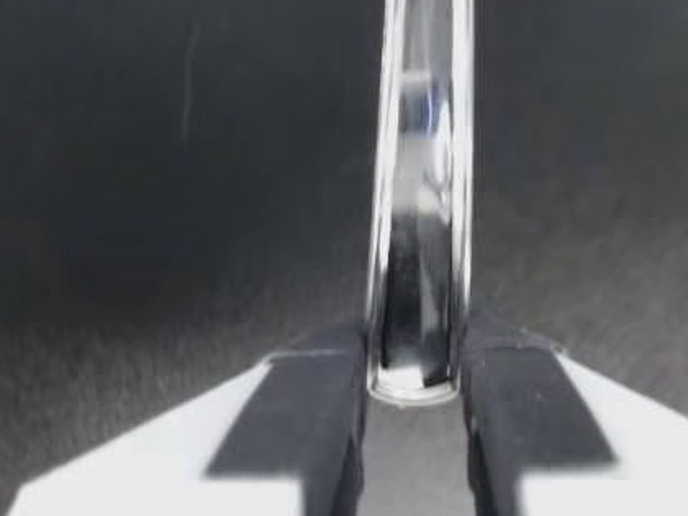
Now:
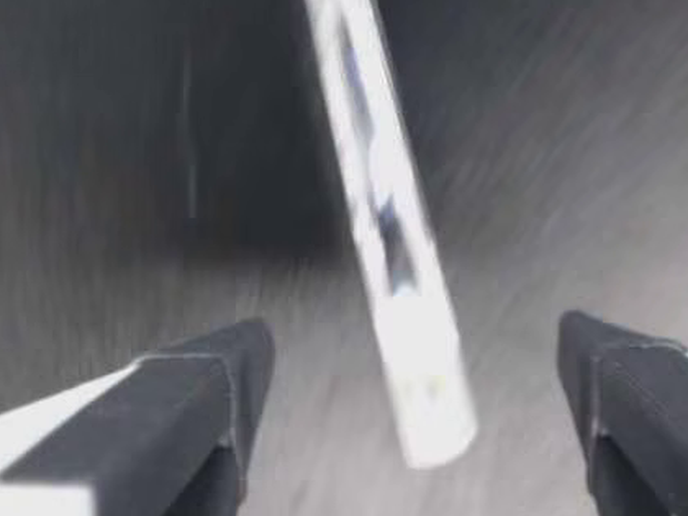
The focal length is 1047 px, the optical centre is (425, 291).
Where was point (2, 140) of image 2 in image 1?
[42, 54]
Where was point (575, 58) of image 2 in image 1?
[489, 72]
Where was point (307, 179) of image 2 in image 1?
[279, 128]
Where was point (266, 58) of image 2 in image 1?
[262, 29]
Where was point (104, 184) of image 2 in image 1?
[117, 104]
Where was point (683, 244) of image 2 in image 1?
[557, 229]
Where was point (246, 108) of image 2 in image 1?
[241, 65]
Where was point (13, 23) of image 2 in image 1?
out of view
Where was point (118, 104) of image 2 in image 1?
[142, 42]
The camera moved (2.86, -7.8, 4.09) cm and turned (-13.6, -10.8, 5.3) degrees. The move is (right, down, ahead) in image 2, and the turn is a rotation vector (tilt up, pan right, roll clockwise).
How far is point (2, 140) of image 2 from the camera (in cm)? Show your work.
Same point in image 1: (42, 54)
Lens distortion: small
Without the rotation = (42, 54) rotated by (13.6, 10.8, -5.3) degrees = (201, -177)
Shift in y = -177 - 140 = -317 px
Pixels from centre = -177 - 291 = -468 px
Depth = (focal length * move down - pixels from centre * move ahead) / shift = (1047 * (-7.8) - (-468) * 4.09) / (-317) = (-8166.6 - (-1914.12)) / (-317) = -6252.48 / (-317) = 19.7 cm
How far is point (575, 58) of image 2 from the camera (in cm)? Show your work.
Same point in image 1: (489, 72)
Lens distortion: small
Without the rotation = (489, 72) rotated by (13.6, 10.8, -5.3) degrees = (671, -234)
Shift in y = -234 - 58 = -292 px
Pixels from centre = -234 - 291 = -525 px
Depth = (focal length * move down - pixels from centre * move ahead) / shift = (1047 * (-7.8) - (-525) * 4.09) / (-292) = (-8166.6 - (-2147.25)) / (-292) = -6019.35 / (-292) = 20.6 cm
